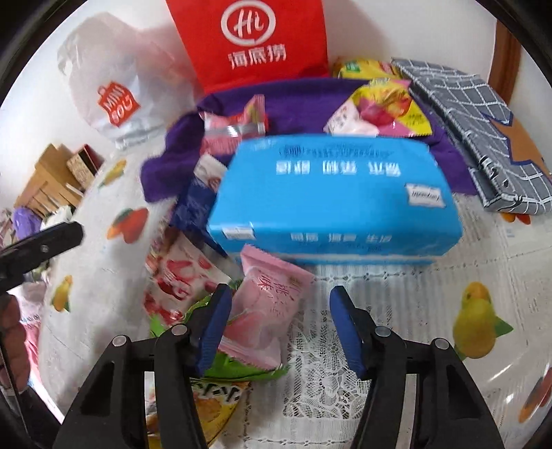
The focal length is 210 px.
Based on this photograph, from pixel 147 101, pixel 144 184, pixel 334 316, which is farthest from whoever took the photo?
pixel 147 101

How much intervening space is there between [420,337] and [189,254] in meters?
0.187

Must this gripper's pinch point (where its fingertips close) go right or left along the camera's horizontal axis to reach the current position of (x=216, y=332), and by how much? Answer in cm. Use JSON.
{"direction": "left", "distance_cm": 2.9}

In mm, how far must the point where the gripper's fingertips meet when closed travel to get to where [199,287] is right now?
62

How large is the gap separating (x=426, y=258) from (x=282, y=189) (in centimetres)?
10.8

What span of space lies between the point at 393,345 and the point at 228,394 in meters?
0.096

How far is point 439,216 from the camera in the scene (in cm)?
9.5

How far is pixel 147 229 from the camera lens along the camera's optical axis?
0.206 metres

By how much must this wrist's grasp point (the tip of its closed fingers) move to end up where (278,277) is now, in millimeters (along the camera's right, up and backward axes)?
(-2, 12, 6)

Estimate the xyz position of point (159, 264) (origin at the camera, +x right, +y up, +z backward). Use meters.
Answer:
(-0.103, -0.025, -0.159)

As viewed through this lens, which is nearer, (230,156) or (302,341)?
(302,341)

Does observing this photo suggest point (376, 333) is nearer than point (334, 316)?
Yes

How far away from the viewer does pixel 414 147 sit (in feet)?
0.402

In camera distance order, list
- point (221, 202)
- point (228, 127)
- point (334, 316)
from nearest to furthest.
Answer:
1. point (334, 316)
2. point (221, 202)
3. point (228, 127)

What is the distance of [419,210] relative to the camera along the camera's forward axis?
0.099 m

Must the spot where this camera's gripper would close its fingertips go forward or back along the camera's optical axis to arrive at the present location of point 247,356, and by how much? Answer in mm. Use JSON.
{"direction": "back", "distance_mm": 26}

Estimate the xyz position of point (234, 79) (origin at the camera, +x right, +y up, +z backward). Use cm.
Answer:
(-8.0, 26.8, -28.8)

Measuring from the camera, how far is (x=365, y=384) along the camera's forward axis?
0.103m

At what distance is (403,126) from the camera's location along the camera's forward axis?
18.4 centimetres

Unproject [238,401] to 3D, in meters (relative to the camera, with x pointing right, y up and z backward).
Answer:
(-0.025, -0.100, -0.098)

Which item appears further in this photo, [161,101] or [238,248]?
[161,101]

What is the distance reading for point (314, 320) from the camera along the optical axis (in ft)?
0.441

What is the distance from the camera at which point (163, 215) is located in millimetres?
211

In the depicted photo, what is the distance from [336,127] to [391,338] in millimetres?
200

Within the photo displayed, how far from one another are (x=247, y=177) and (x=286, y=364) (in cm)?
12.4

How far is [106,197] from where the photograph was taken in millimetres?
266

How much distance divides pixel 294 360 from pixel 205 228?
116 mm
